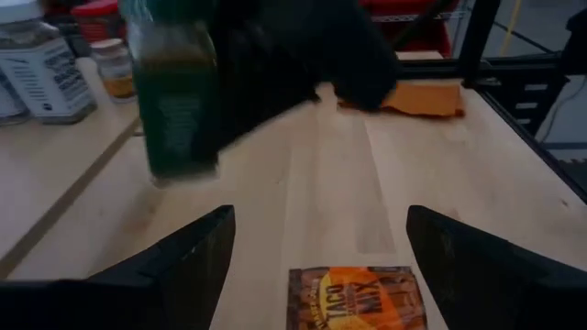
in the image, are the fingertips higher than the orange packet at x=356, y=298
Yes.
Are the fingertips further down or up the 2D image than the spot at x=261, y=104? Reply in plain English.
In the 2D image, the fingertips appear further down.
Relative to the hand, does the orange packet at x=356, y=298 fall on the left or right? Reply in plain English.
Right.
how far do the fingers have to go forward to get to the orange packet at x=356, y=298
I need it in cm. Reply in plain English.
Around 12.2 cm to go.
